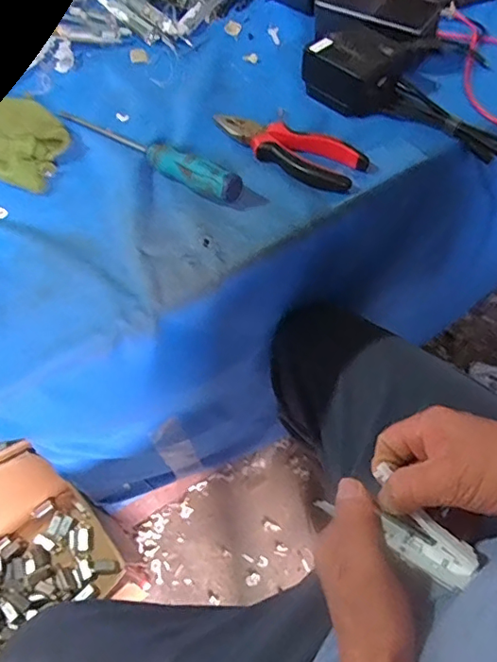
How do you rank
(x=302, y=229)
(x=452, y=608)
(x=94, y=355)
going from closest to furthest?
(x=452, y=608) → (x=94, y=355) → (x=302, y=229)

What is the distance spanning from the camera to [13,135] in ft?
1.710

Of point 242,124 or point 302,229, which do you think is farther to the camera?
point 242,124

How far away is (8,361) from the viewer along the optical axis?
0.405 m

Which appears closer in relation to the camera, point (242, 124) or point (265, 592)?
point (242, 124)

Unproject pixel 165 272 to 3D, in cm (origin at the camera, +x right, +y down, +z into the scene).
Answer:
(-6.9, -4.9, 44.1)

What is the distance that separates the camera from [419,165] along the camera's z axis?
49.9 centimetres

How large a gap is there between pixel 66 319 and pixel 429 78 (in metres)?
0.449

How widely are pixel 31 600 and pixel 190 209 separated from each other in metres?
0.744

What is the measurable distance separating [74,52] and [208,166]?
0.309 metres

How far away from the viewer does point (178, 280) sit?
1.440 ft

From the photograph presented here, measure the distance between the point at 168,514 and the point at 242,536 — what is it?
0.460 feet

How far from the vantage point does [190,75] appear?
0.603 meters

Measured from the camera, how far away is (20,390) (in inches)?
15.70

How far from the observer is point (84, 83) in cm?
60.4

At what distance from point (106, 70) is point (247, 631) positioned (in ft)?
1.960

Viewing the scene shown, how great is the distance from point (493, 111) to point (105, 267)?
40.6 centimetres

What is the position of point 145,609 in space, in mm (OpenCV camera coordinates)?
(-94, 252, 481)

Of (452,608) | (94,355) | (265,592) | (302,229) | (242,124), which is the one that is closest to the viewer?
(452,608)

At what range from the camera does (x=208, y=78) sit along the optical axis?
1.970 ft

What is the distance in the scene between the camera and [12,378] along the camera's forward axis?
398 millimetres

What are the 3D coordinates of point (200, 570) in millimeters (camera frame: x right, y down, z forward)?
(-82, 411, 912)

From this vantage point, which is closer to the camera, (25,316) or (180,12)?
(25,316)
